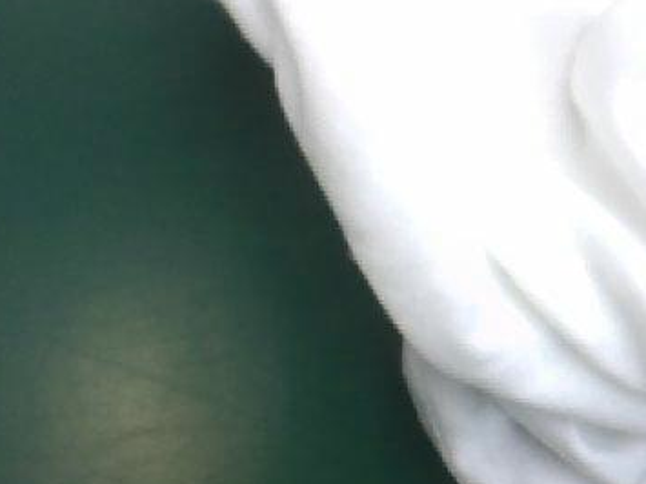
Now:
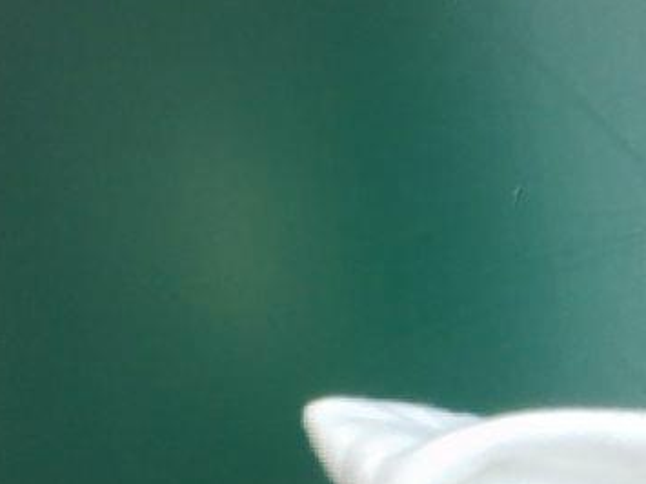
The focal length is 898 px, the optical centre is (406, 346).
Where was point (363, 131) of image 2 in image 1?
out of view
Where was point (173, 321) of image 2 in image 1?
out of view
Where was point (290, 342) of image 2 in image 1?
out of view
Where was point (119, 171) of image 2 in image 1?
out of view
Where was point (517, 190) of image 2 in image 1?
out of view
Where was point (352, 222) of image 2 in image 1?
out of view
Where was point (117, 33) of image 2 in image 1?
out of view
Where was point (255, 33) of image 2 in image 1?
out of view
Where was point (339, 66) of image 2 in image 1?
out of view
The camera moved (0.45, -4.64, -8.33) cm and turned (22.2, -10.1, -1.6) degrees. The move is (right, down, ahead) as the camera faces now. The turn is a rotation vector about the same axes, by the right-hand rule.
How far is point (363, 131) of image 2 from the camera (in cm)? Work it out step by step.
Match in image 1: out of view, so can't triangulate
Estimated depth ≈ 31.3 cm
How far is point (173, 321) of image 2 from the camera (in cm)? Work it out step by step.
Match in image 1: out of view, so can't triangulate
Estimated depth ≈ 31.0 cm
